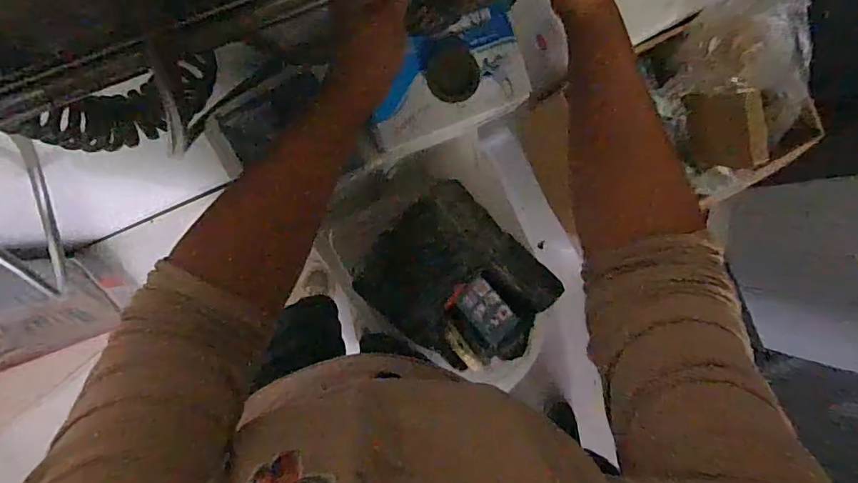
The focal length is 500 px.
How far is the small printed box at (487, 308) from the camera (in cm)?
86.8
